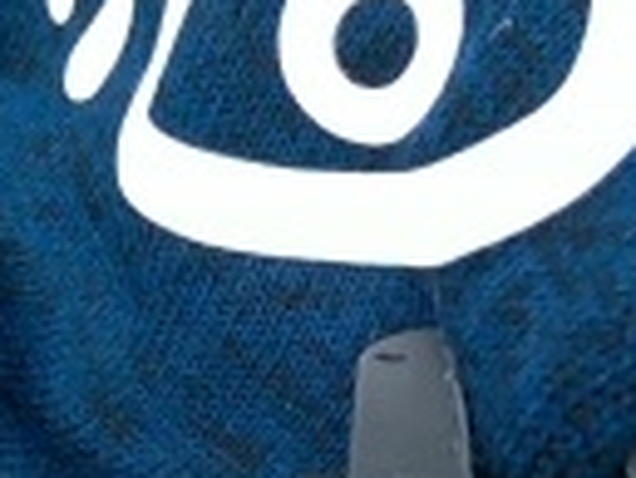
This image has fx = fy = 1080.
what is distance of point (244, 71) to the camera
Answer: about 10.9 centimeters
What distance separates point (327, 372) from the cloth @ (298, 189)?
Answer: about 1.8 centimeters
Let me check the distance from point (564, 81) to point (603, 357).
Answer: about 2.4 centimeters
How far back from the lens is the cloth @ (298, 189)?
Answer: about 10.3 centimeters
Guess how far point (327, 372) is from the lens.
Answer: about 9.9 centimeters
I'm wondering how far point (352, 278) is from point (613, 184).
Answer: about 2.7 centimeters
